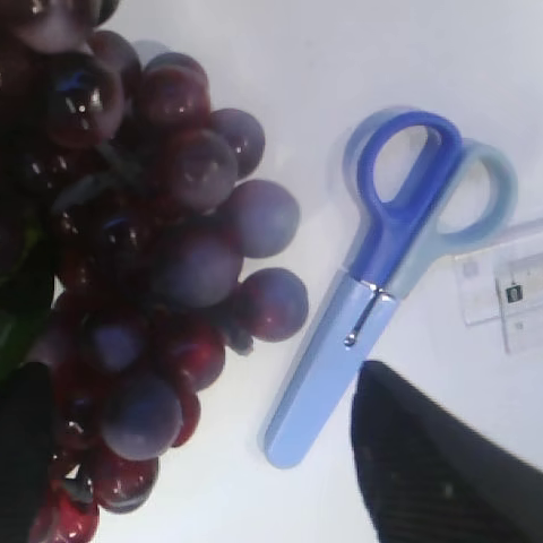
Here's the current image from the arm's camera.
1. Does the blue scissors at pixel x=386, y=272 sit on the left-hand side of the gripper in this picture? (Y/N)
N
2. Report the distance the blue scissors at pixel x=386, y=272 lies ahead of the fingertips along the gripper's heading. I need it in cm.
6.0 cm or so.
